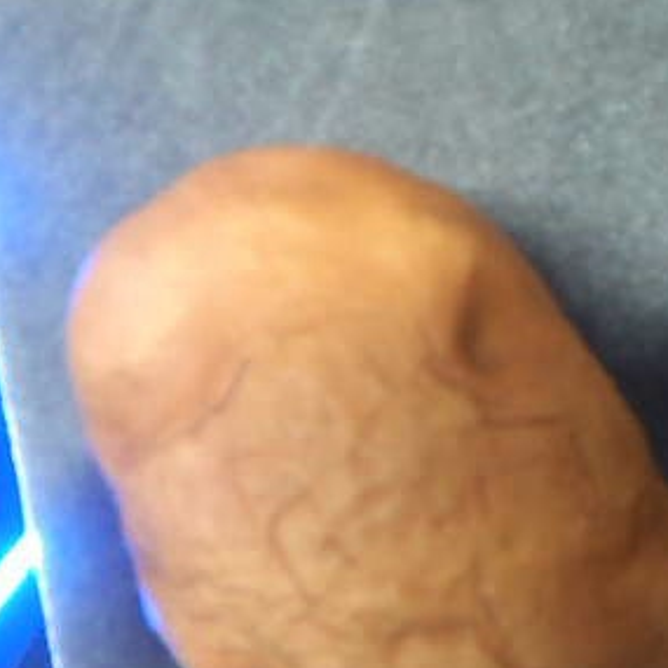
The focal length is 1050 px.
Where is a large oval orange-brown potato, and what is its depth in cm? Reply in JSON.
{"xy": [413, 540], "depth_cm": 9.7}
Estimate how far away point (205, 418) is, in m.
0.101
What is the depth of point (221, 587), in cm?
10.0
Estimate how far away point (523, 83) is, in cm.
15.1
